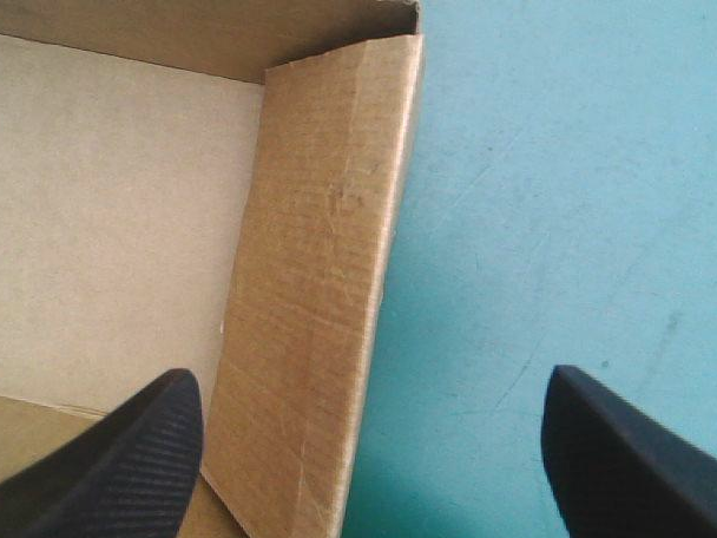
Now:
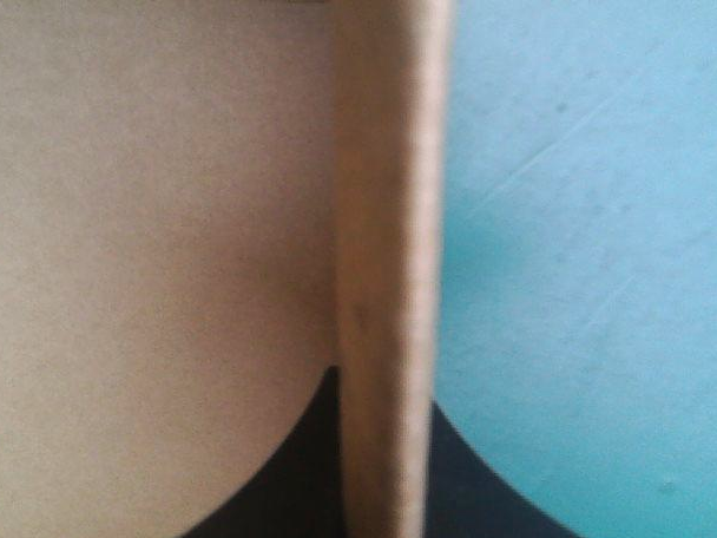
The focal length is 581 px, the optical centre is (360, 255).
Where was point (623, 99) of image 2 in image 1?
[522, 139]
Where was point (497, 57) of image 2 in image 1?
[453, 126]
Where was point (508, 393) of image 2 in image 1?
[493, 311]
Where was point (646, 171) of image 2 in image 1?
[543, 174]
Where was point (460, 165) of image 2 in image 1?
[444, 182]
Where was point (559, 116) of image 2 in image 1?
[491, 151]
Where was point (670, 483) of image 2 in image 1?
[605, 361]
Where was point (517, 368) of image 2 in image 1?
[495, 295]
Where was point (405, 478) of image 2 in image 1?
on the gripper
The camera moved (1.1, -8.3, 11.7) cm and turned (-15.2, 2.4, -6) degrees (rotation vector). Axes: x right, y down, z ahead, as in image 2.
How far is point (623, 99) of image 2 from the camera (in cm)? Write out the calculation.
In image 1: (522, 139)
Lens distortion: small
Corrected for the turn = (522, 139) rotated by (15.2, -2.4, 6) degrees = (530, -13)
Parallax in y = -13 - 99 = -112 px
Pixels from centre = -13 - 255 = -268 px
Depth = (focal length × move down - pixels from centre × move ahead) / parallax = (581 × (-8.3) - (-268) × 11.7) / (-112) = (-4822.3 - (-3135.6)) / (-112) = -1686.7 / (-112) = 15.1 cm
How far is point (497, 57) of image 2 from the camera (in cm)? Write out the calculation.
In image 1: (453, 126)
Lens distortion: small
Corrected for the turn = (453, 126) rotated by (15.2, -2.4, 6) degrees = (459, -38)
Parallax in y = -38 - 57 = -95 px
Pixels from centre = -38 - 255 = -293 px
Depth = (focal length × move down - pixels from centre × move ahead) / parallax = (581 × (-8.3) - (-293) × 11.7) / (-95) = (-4822.3 - (-3428.1)) / (-95) = -1394.2 / (-95) = 14.7 cm
